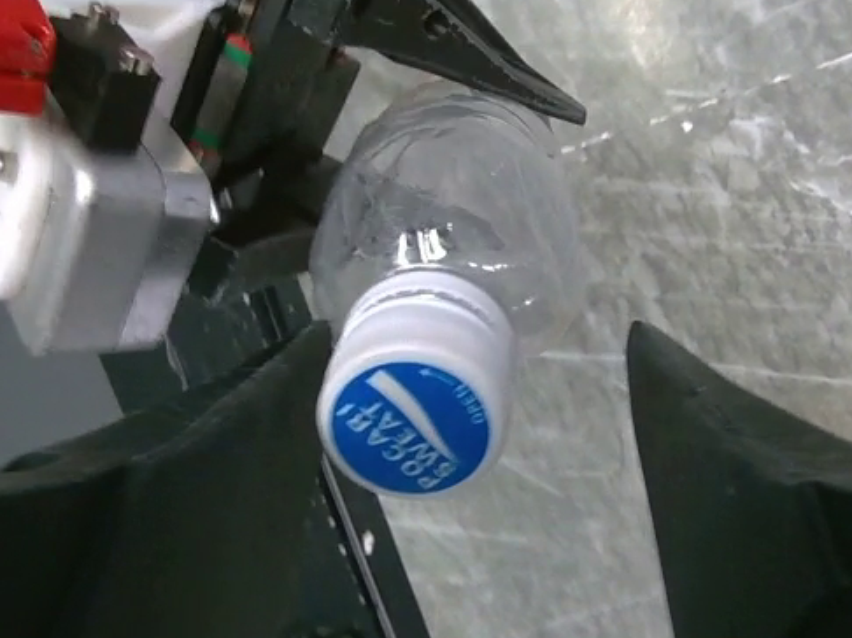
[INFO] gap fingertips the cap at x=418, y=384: 5cm
